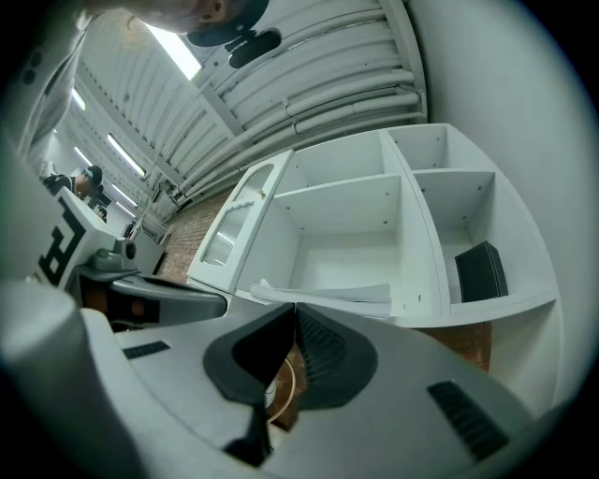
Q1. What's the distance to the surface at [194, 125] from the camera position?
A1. Approximately 54.3 inches.

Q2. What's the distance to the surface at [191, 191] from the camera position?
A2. Approximately 79.2 inches.

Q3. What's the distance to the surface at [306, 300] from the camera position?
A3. Approximately 8.3 inches.

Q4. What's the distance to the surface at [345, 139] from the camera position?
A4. Approximately 19.8 inches.

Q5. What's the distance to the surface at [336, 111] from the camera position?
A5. Approximately 32.5 inches.

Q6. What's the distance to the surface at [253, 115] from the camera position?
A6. Approximately 49.6 inches.

